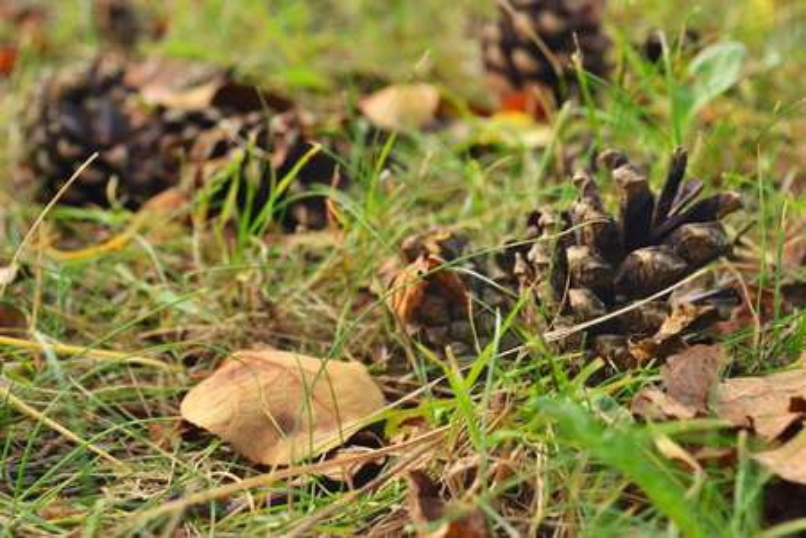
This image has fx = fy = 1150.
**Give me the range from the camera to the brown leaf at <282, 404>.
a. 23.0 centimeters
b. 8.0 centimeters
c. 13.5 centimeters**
a

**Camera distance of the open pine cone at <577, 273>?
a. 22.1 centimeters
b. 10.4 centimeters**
a

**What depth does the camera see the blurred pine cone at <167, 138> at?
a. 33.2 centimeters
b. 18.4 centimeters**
a

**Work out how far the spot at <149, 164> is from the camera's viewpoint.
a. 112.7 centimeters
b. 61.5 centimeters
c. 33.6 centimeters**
c

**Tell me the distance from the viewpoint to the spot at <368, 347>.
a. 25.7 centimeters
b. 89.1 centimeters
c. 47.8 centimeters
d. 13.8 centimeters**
a

